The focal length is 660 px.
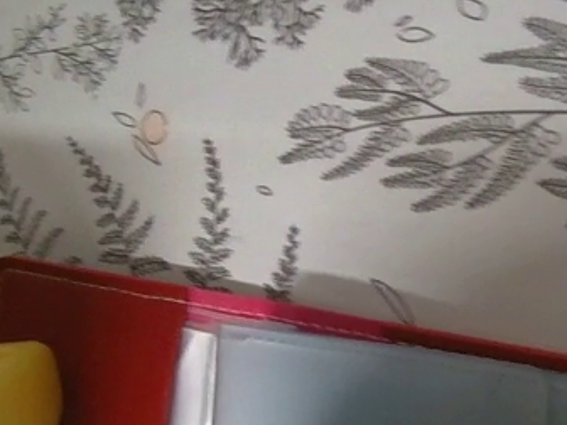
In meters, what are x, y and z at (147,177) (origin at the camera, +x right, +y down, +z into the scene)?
(-0.028, -0.007, 0.146)

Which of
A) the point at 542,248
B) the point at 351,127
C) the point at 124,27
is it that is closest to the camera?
the point at 542,248

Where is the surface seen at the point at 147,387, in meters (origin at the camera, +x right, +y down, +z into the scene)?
(-0.027, 0.036, 0.137)

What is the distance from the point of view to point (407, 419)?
10.4 centimetres

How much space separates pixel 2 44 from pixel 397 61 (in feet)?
0.38

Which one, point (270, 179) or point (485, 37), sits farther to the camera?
point (270, 179)

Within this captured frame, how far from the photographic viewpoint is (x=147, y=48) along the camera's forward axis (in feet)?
0.49

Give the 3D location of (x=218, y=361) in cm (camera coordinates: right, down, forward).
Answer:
(-1.2, 2.9, 12.7)

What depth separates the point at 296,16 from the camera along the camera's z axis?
126 millimetres

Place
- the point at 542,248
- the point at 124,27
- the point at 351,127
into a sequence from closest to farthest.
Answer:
1. the point at 542,248
2. the point at 351,127
3. the point at 124,27

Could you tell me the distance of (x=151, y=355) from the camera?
0.14 meters

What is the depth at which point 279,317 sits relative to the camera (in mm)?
121

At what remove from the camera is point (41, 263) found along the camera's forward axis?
0.16 meters

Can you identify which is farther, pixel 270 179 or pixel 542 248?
pixel 270 179

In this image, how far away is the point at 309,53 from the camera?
0.406 ft

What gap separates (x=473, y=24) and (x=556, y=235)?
37 mm

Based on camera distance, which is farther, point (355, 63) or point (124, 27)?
point (124, 27)

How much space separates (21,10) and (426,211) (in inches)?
4.91

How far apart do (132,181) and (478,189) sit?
7.9 cm

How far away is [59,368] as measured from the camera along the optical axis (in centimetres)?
15.3

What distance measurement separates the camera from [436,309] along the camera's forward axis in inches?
4.09

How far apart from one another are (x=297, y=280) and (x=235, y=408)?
0.03 metres

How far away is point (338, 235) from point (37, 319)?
8.2cm
